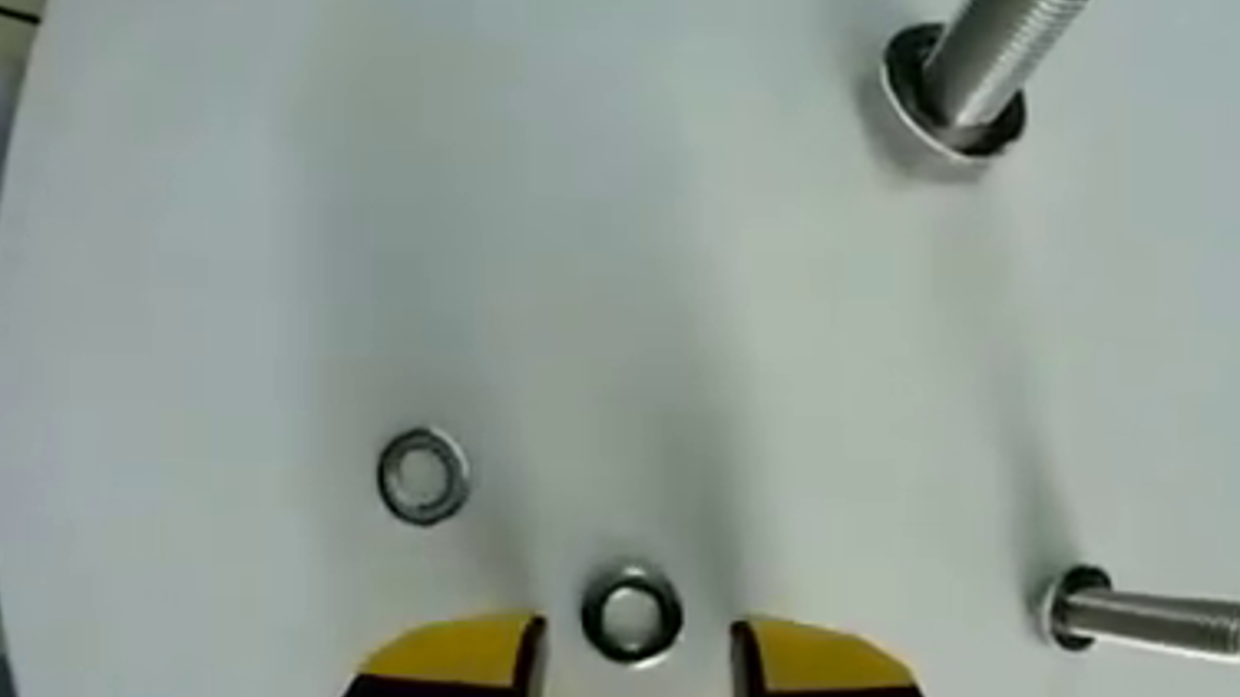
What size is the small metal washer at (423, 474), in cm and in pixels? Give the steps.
Actual span ≈ 2.0 cm
Edge pixels: (423, 427), (423, 526)
Apparent span = 526 − 427 = 99 px
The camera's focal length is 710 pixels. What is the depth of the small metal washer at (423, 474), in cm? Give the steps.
Distance = focal length × actual span / apparent span = 710 × 2.0 / 99 = 14.3 cm
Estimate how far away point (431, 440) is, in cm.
13.4
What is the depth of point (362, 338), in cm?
14.0
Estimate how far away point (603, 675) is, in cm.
12.1
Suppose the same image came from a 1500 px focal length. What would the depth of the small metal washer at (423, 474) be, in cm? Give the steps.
Distance = focal length × actual span / apparent span = 1500 × 2.0 / 99 = 30.3 cm
